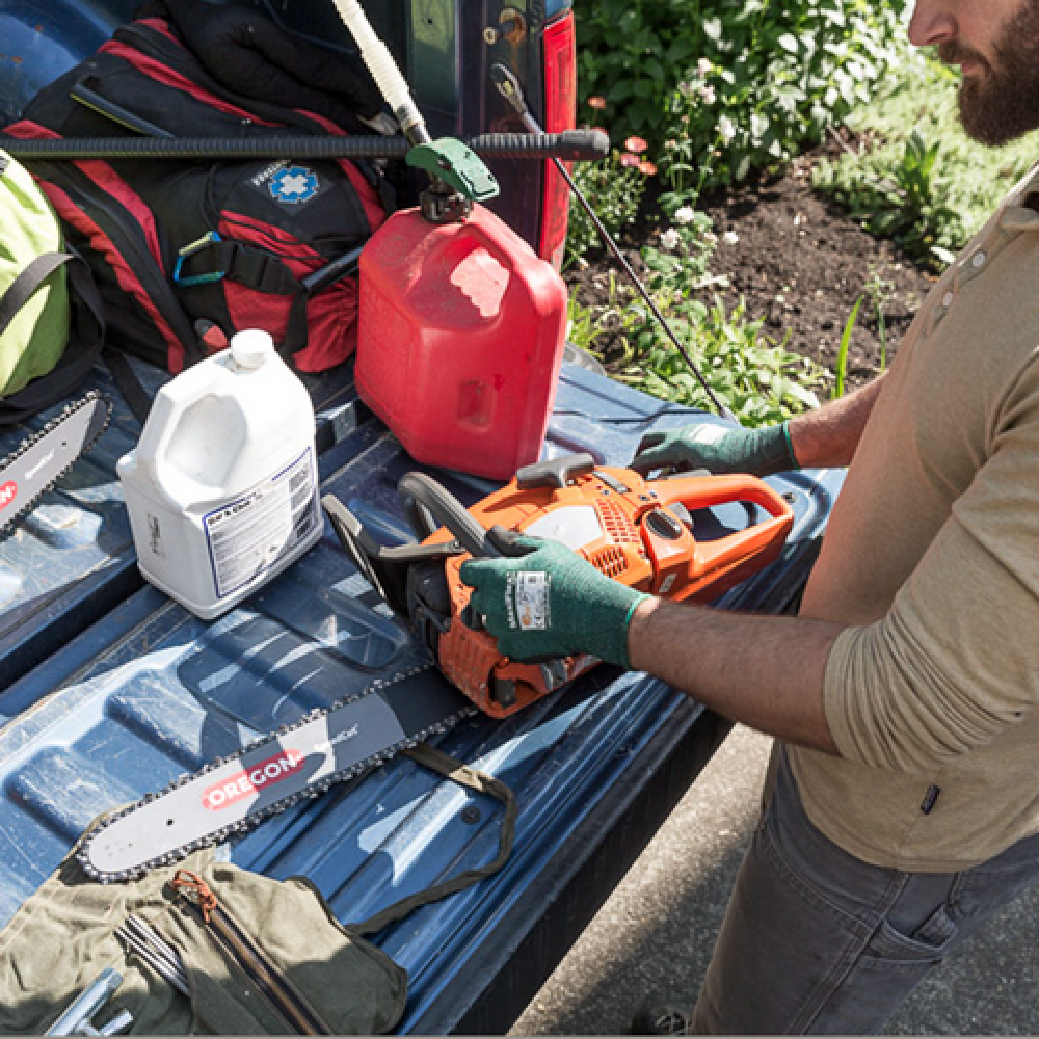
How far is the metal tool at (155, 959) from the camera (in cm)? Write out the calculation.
Edges: (117, 928), (190, 994)
Real size parallel to the image plane ≈ 14.4 cm
Size in the image = √((190 - 117)² + (994 - 928)²) = 98 px
Focal length ≈ 1200 px
Distance from the camera = focal length · real size / size in the image = 1200 · 14.4 / 98 = 176.3 cm
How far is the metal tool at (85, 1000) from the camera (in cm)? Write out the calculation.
Edges: (114, 968), (50, 1035)
Real size parallel to the image plane ≈ 12.8 cm
Size in the image = √((114 - 50)² + (1035 - 968)²) = 93 px
Distance from the camera = focal length · real size / size in the image = 1200 · 12.8 / 93 = 165.2 cm
